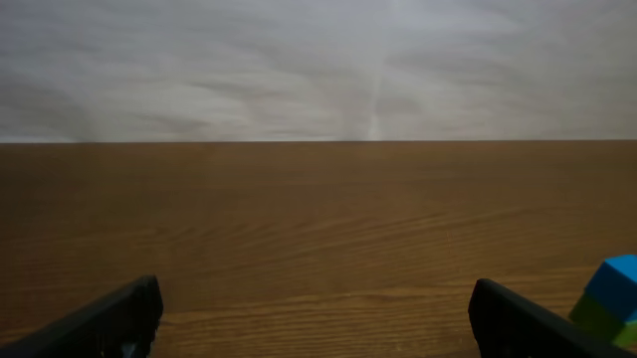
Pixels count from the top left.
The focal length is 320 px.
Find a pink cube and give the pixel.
I can't find the pink cube in this picture.
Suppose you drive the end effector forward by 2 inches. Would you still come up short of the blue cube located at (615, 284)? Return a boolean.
true
